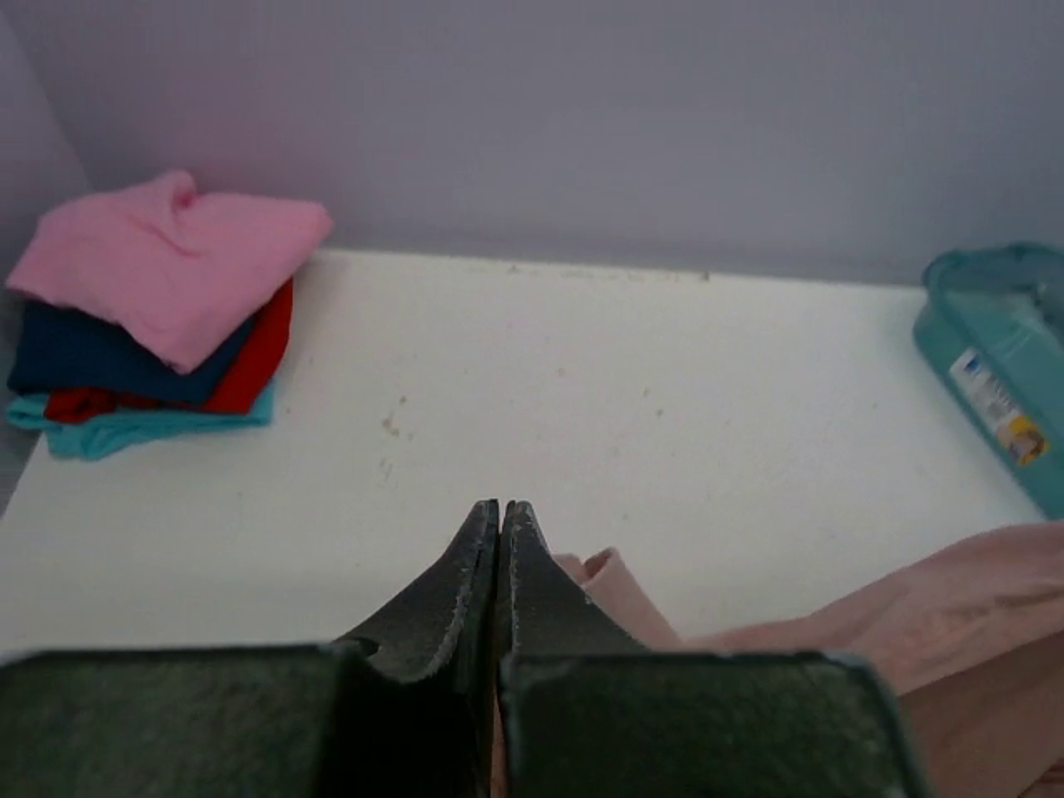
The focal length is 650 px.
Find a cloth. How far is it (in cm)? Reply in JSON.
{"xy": [168, 261], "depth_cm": 54.7}
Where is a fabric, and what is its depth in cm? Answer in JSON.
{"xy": [93, 439], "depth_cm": 55.1}
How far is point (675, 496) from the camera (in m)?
0.606
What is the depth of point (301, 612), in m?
0.502
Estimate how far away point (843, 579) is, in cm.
57.8
